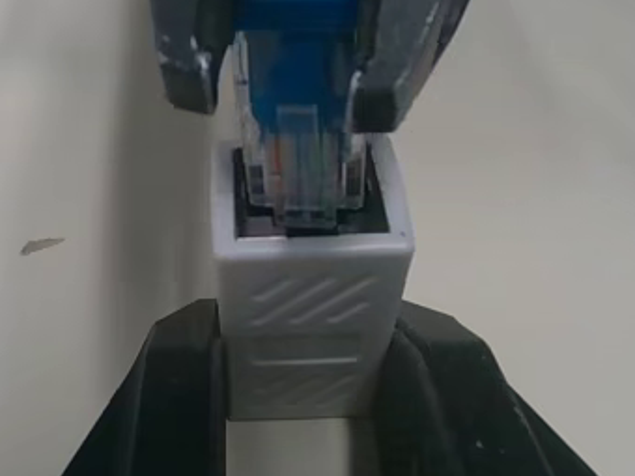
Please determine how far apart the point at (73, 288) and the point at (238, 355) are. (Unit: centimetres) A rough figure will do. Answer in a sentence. The estimated distance from the point at (238, 355) to the point at (73, 288) is 4 cm.
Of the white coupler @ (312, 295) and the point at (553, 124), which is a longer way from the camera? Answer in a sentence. In terms of distance to the camera, between the white coupler @ (312, 295) and the point at (553, 124) the larger belongs to the point at (553, 124).
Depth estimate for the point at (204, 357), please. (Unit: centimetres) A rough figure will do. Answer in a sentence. The camera depth at the point at (204, 357) is 8 cm.
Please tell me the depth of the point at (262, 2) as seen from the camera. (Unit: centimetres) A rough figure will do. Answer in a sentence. The z-distance from the camera to the point at (262, 2) is 6 cm.
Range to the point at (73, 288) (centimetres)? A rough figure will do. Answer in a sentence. The camera sees the point at (73, 288) at a depth of 11 cm.
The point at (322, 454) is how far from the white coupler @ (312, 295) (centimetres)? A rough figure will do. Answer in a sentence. The estimated distance from the point at (322, 454) to the white coupler @ (312, 295) is 3 cm.
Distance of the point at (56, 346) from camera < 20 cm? yes
